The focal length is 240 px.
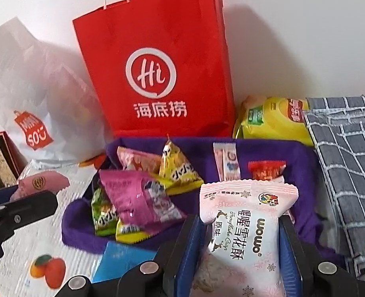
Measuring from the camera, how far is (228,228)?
104mm

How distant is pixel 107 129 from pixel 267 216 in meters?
0.43

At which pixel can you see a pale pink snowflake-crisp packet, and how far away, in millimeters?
(245, 246), 98 millimeters

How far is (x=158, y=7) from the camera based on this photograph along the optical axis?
0.929 feet

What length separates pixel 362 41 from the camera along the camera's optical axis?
338 mm

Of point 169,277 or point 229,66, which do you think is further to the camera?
point 229,66

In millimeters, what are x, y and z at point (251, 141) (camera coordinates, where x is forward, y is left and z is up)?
(374, -108, 11)

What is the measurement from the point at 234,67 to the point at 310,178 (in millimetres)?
257

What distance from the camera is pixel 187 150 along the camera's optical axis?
416mm

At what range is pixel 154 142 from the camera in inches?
16.95

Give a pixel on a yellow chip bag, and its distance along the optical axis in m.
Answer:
(273,119), 0.388 m

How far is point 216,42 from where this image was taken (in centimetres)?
29.6

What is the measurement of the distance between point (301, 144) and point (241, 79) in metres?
0.18

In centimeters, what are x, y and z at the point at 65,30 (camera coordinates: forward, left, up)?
(45.4, 27.5, 25.6)

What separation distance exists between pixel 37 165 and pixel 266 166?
49.3 centimetres

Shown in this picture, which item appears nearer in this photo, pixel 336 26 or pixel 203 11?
pixel 203 11

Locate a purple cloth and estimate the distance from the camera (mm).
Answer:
(265, 147), 366 mm

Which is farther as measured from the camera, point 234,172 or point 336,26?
point 336,26

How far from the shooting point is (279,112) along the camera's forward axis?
39.6 cm

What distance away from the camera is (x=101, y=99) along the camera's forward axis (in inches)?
16.23
